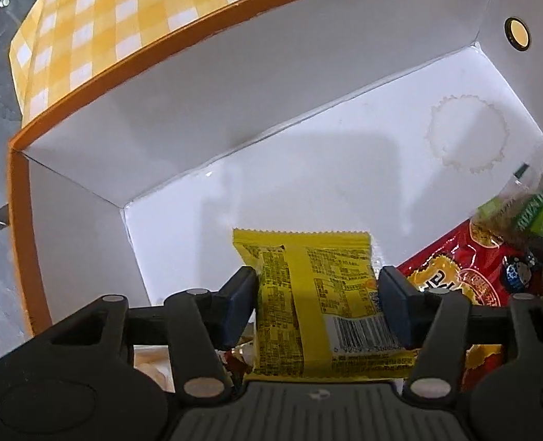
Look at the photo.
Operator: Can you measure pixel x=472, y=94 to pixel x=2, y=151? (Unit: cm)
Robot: 113.1 cm
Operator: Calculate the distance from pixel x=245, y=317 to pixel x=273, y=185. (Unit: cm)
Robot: 13.0 cm
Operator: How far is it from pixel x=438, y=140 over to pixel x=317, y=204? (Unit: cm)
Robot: 8.8 cm
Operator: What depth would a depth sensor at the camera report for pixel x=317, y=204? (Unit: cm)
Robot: 23.5 cm
